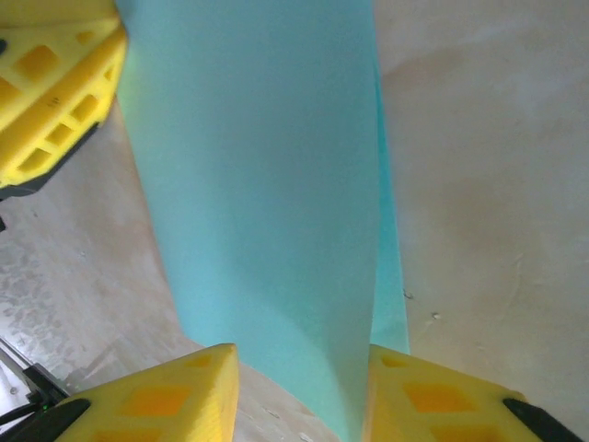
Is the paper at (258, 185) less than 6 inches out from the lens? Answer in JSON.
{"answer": true}
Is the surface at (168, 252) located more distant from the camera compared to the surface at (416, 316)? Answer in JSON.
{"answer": true}
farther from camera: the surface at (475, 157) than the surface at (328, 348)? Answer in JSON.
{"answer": false}
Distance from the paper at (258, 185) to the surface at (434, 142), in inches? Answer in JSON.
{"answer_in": 2.0}
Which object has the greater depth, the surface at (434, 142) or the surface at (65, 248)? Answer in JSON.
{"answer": "surface at (65, 248)"}
